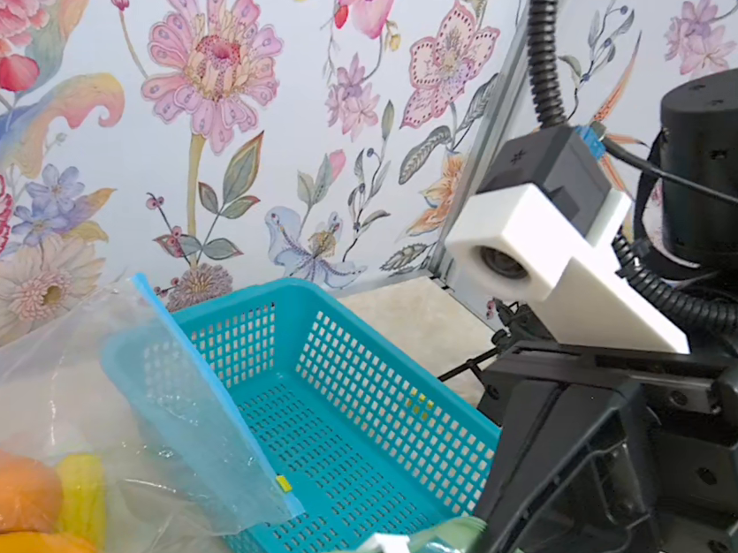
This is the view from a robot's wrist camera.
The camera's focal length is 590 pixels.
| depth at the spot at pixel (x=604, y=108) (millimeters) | 860 |
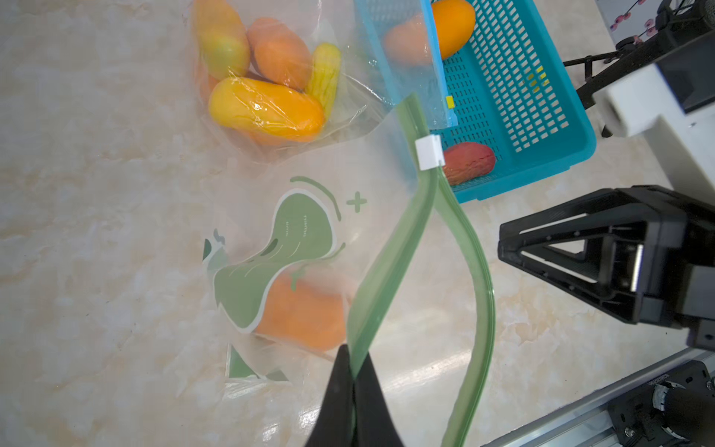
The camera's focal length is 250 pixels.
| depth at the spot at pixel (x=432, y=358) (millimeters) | 346 |
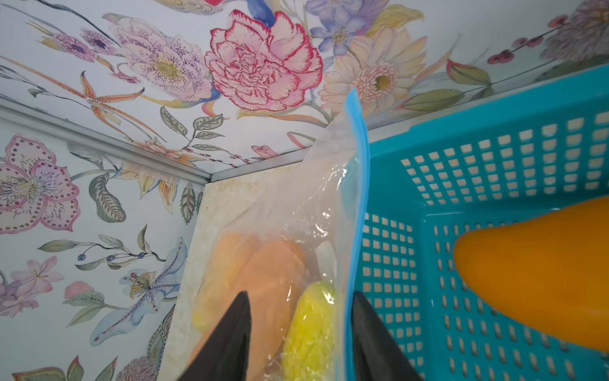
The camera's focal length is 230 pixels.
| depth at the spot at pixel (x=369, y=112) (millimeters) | 303 |
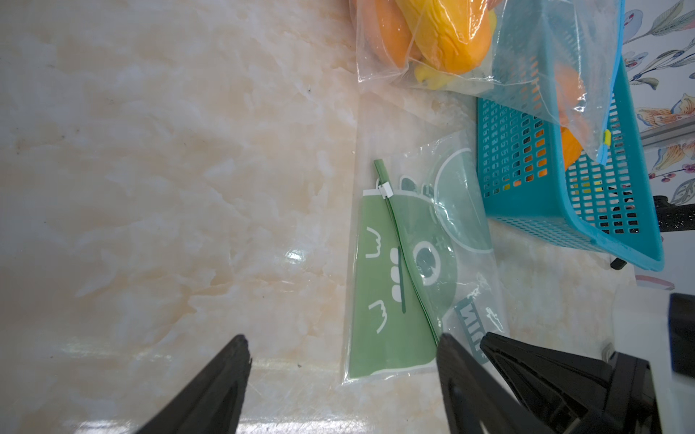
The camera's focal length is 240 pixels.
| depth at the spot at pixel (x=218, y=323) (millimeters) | 166 |
